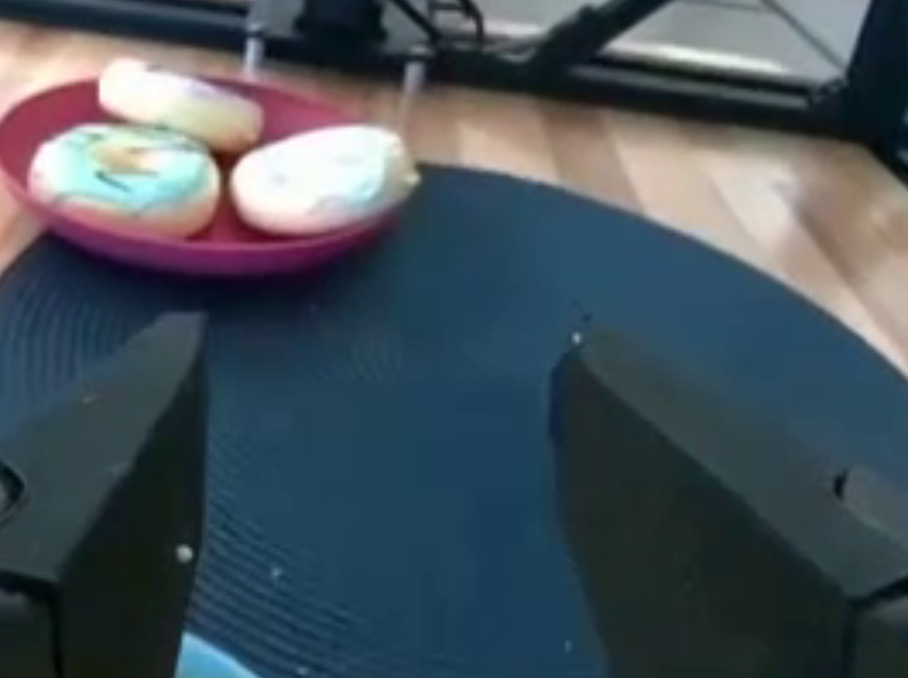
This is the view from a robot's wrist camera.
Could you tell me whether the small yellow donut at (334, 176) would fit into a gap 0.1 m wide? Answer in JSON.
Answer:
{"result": true}
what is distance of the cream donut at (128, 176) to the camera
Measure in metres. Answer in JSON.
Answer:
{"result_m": 0.494}
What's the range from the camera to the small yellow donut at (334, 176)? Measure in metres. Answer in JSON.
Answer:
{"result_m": 0.499}
